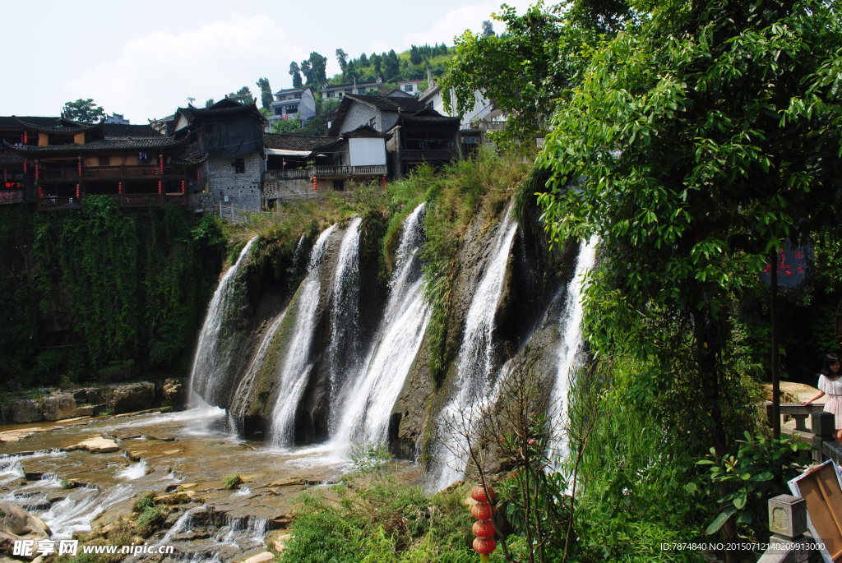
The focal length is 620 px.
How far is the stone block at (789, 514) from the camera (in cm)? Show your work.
Edge pixels: (788, 494), (788, 538)
Actual span ≈ 32.6 cm
Apparent span = 538 - 494 = 44 px
Depth = focal length × actual span / apparent span = 620 × 32.6 / 44 = 459.4 cm
